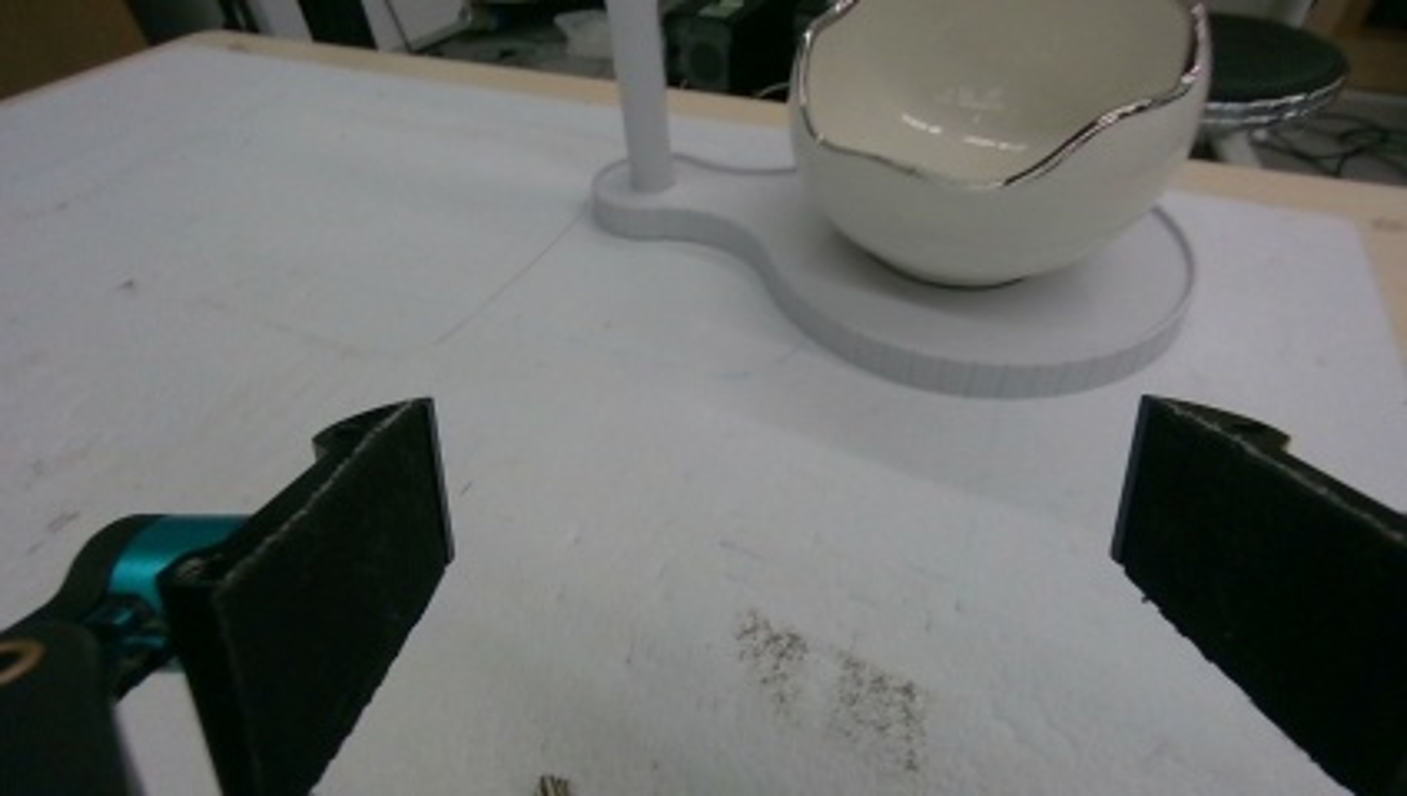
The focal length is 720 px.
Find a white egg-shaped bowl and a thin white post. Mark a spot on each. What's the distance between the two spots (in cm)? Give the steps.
White egg-shaped bowl: pixel (997, 150), depth ≈ 29.5 cm
Thin white post: pixel (642, 84), depth ≈ 30.4 cm
Gap in the image plane ≈ 15.0 cm
Depth gap = 30.4 − 29.5 = 0.9 cm
Total distance = √(gap in the image plane² + depth gap²) = √(15.0² + 0.9²) = 15.0 cm
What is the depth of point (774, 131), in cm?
40.2
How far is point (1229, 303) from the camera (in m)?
0.278
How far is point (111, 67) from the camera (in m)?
0.543
